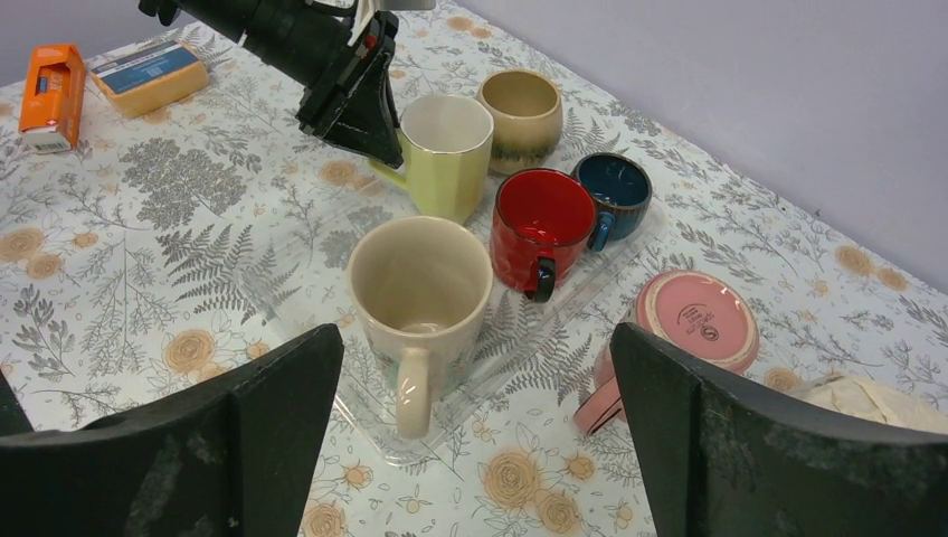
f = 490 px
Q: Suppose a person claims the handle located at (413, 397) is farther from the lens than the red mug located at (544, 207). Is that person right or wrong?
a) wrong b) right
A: a
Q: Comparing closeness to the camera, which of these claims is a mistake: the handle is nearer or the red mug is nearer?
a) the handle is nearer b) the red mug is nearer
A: b
